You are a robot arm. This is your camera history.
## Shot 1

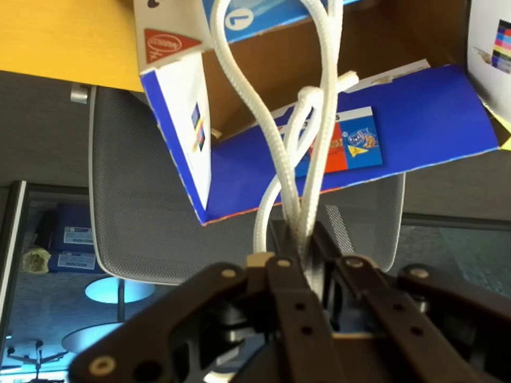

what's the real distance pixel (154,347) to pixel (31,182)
The segment joining pixel (154,347) and pixel (31,182) has a length of 2.33 m.
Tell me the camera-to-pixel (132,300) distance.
The range from the camera to pixel (132,300) is 3.63 m.
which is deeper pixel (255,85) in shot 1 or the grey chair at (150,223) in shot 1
Of pixel (255,85) in shot 1 and the grey chair at (150,223) in shot 1, the one farther from the camera is the grey chair at (150,223) in shot 1.
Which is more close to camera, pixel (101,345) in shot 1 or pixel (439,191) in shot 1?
Weighing pixel (101,345) in shot 1 against pixel (439,191) in shot 1 for camera distance, the nearer is pixel (101,345) in shot 1.
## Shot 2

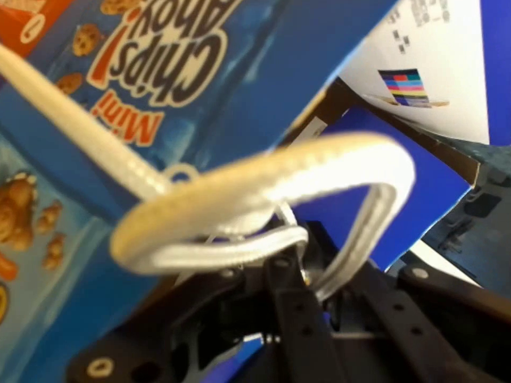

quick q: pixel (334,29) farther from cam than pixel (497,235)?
no
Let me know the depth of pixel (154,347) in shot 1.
Pixel (154,347) in shot 1 has a depth from the camera of 0.09 m.
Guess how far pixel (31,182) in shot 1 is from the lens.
The distance from the camera to pixel (31,182) in shot 1 is 2.08 m.
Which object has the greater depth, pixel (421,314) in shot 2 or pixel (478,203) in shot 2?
Out of pixel (421,314) in shot 2 and pixel (478,203) in shot 2, the one further from the camera is pixel (478,203) in shot 2.
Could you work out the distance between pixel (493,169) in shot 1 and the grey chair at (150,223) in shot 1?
A straight line from pixel (493,169) in shot 1 to the grey chair at (150,223) in shot 1 would be 3.04 m long.
